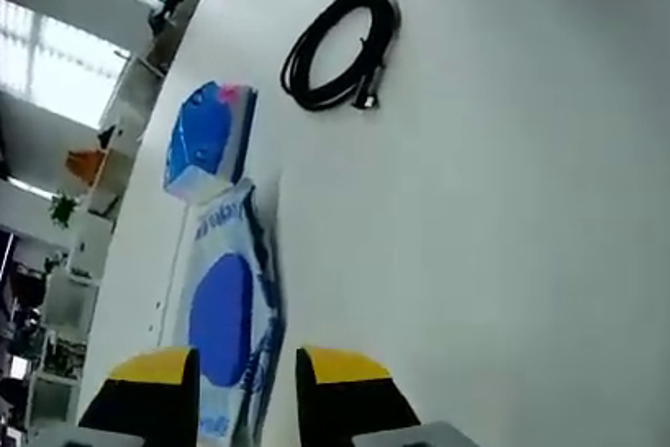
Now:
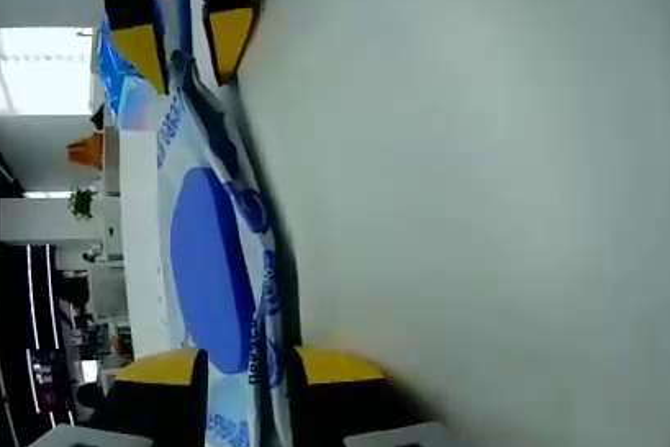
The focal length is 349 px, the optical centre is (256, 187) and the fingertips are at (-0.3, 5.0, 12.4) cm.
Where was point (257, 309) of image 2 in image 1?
[253, 349]
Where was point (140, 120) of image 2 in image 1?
[186, 191]
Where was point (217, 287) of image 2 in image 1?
[226, 338]
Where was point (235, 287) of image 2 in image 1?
[241, 339]
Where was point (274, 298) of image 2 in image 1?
[270, 342]
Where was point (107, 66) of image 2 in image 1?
[181, 150]
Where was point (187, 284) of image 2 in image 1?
[200, 337]
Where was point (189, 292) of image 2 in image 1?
[199, 341]
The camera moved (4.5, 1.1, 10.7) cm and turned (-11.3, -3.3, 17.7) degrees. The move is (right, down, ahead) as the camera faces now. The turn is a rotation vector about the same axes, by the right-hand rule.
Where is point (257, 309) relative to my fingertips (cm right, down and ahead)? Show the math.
Match in image 1: (253, 349)
Lens distortion: too large to triangulate
Estimated depth ~ 14.0 cm
Right of the camera ~ 0.1 cm
Down from the camera ~ 5.1 cm
Offset = (right, down, depth) - fingertips = (0.1, 5.1, 14.0) - (-0.3, 5.0, 12.4) = (0.4, 0.1, 1.6) cm
Would closing now pinch that exact spot? no
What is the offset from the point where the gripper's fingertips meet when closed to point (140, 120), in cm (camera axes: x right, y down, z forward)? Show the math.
Match in image 1: (186, 191)
Lens distortion: too large to triangulate
Estimated depth ~ 30.7 cm
Right of the camera ~ -10.8 cm
Down from the camera ~ -6.2 cm
Offset = (right, down, depth) - fingertips = (-10.8, -6.2, 30.7) - (-0.3, 5.0, 12.4) = (-10.5, -11.2, 18.3) cm
Would closing now pinch that exact spot? no
